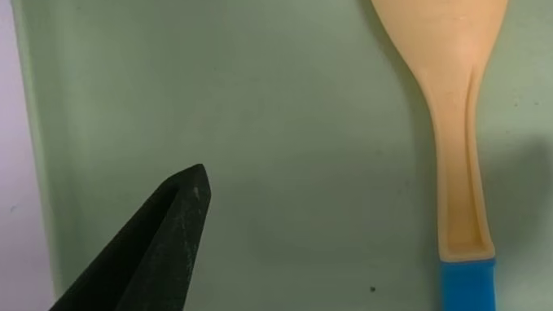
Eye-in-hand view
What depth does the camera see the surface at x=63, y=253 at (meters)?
about 0.17 m
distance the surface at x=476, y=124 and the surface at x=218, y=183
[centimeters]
about 8 cm
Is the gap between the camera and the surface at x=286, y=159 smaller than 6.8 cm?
no
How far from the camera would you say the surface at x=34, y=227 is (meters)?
about 0.17 m
